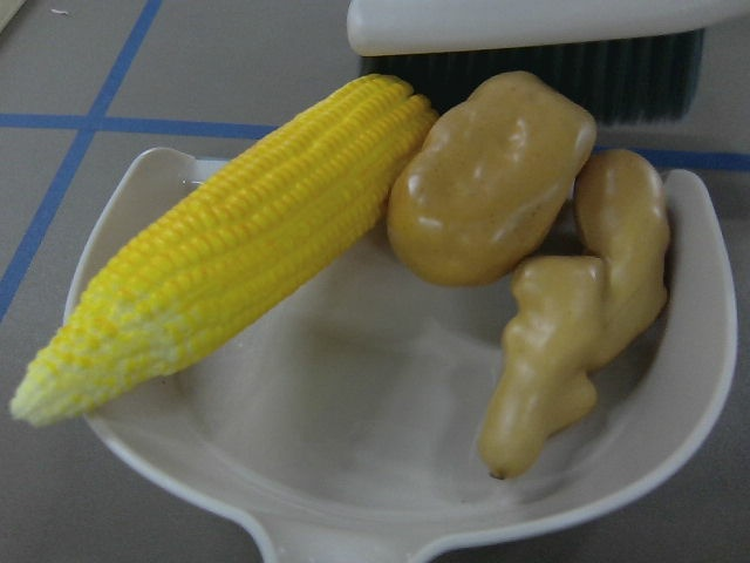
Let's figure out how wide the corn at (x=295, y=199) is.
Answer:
Around 1.8 inches across.
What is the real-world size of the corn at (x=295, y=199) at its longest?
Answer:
That's around 6.9 inches.
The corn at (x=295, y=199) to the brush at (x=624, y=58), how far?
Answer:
Roughly 5.7 inches.
